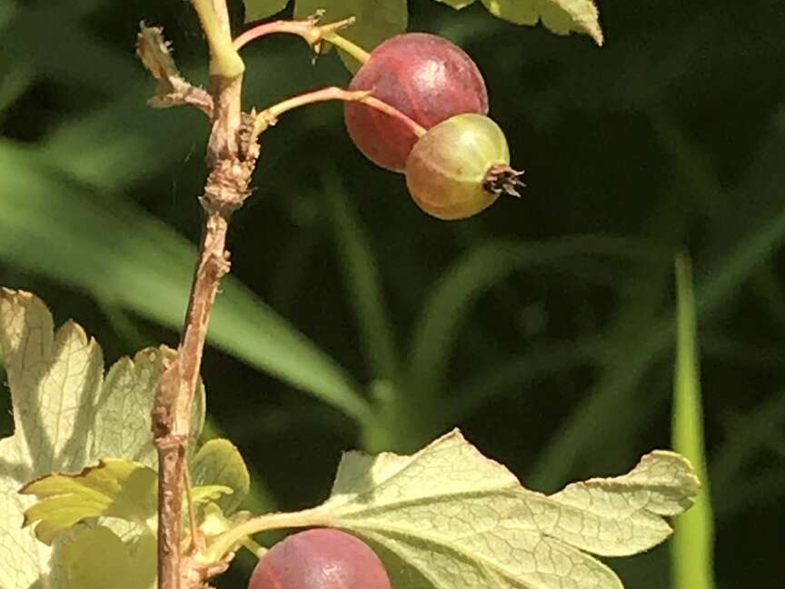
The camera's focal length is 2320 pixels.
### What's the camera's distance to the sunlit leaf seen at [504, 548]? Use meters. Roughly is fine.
0.18 meters

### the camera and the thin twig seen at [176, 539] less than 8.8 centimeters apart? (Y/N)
N

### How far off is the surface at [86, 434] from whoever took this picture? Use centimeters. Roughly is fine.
19 centimeters

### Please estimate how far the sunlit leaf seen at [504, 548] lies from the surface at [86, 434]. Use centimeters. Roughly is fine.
4 centimeters

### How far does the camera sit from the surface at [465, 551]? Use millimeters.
177 millimeters

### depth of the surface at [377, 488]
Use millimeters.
180 millimeters

